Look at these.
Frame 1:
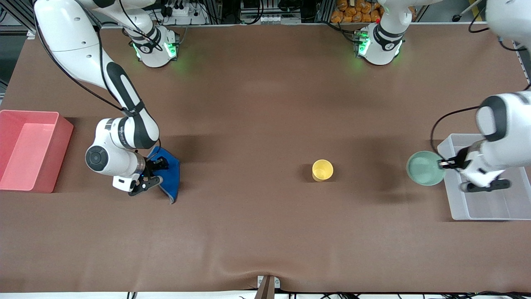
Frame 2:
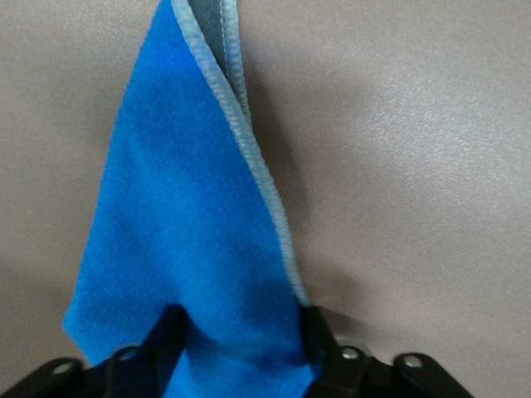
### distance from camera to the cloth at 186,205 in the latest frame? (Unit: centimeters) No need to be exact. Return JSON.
{"estimate_cm": 13}

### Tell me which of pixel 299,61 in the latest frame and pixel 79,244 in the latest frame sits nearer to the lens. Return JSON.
{"estimate": "pixel 299,61 in the latest frame"}

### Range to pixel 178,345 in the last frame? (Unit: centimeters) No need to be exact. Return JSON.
{"estimate_cm": 15}

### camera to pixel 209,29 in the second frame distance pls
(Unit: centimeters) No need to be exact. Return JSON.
{"estimate_cm": 12}

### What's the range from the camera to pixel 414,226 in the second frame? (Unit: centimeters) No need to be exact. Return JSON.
{"estimate_cm": 13}

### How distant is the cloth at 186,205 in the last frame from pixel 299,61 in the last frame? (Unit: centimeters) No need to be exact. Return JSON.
{"estimate_cm": 7}

